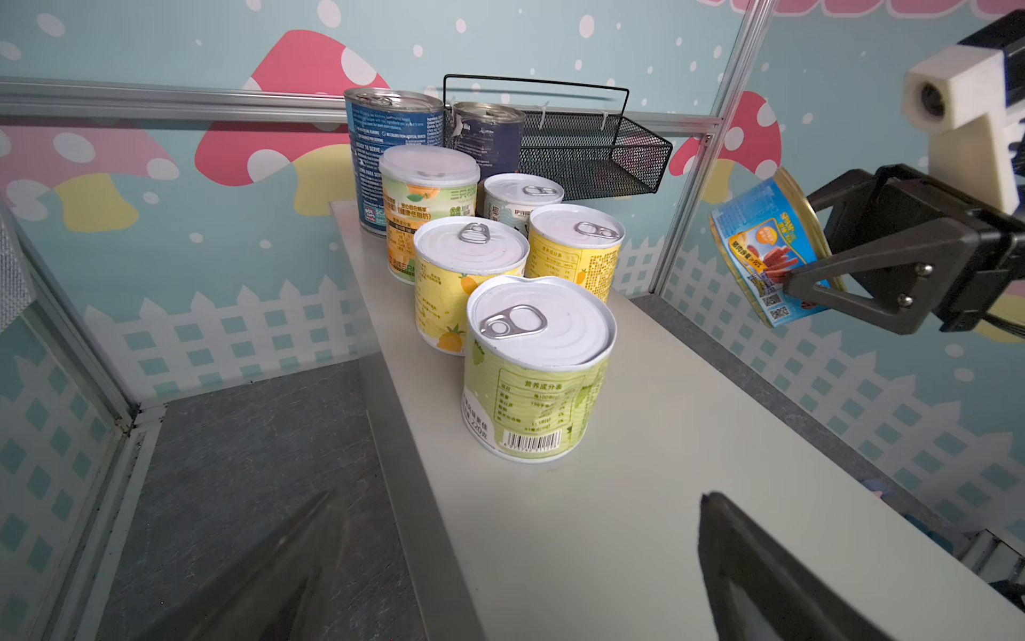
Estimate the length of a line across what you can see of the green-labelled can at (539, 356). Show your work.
Physical span ≈ 9.3 cm
Edges: (533, 461), (544, 277)
Span in the image = √((544 - 533)² + (461 - 277)²) = 184 px
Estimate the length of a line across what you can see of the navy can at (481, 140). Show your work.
Physical span ≈ 6.8 cm
Edges: (452, 139), (521, 143)
Span in the image = √((521 - 452)² + (143 - 139)²) = 69 px
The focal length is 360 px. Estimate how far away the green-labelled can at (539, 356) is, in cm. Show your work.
Depth = focal length · physical span / span in the image = 360 · 9.3 / 184 = 18.2 cm
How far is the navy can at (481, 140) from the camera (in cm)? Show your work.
Depth = focal length · physical span / span in the image = 360 · 6.8 / 69 = 35.5 cm
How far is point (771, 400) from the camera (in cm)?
78.0
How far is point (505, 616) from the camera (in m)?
0.132
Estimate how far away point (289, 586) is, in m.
0.076
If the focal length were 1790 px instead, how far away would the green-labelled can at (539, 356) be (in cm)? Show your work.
Depth = focal length · physical span / span in the image = 1790 · 9.3 / 184 = 90.5 cm
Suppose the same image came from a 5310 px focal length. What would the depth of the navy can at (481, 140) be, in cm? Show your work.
Depth = focal length · physical span / span in the image = 5310 · 6.8 / 69 = 523.3 cm
